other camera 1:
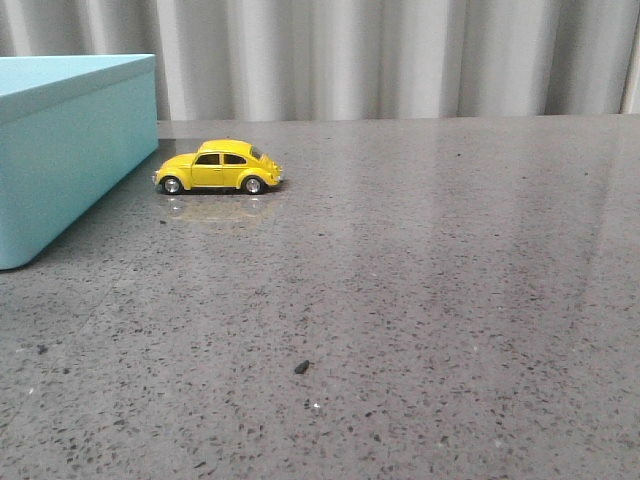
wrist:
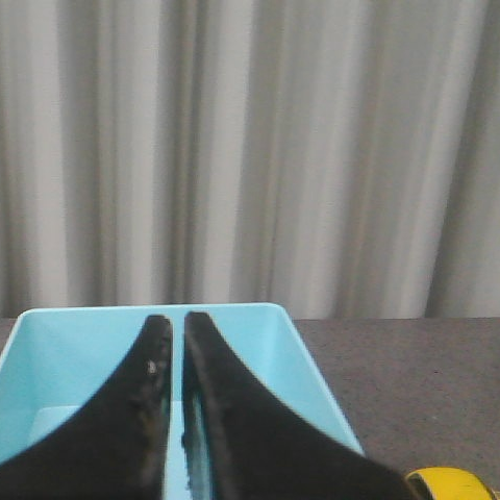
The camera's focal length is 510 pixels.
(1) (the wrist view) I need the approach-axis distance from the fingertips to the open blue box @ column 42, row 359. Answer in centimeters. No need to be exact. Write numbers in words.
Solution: thirty centimetres
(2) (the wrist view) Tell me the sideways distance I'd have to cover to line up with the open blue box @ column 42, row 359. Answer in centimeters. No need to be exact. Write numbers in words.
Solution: twelve centimetres left
